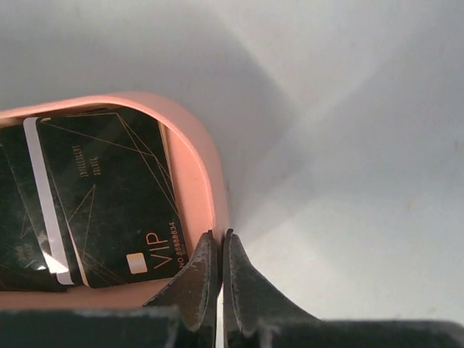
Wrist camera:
(1) To get the black card at (6, 258) out of the picture by the shortest sideways route, do I slide it left or right?
Solution: left
(2) Would you disagree or agree that, from the camera's view, the black card at (6, 258) is not on the gripper's right?
Solution: agree
